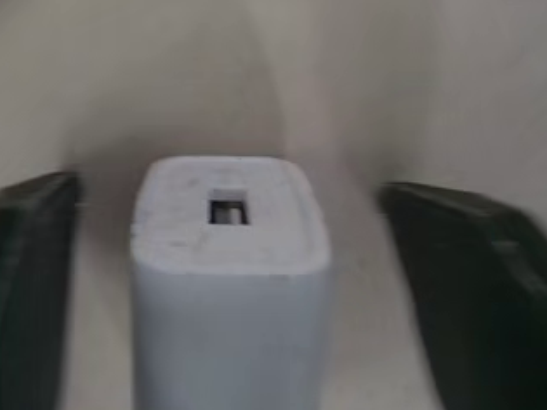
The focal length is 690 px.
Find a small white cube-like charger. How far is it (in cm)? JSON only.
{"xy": [230, 238], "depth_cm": 8.6}
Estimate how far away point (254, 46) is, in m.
0.103
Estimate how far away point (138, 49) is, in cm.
10.3
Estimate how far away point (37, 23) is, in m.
0.101
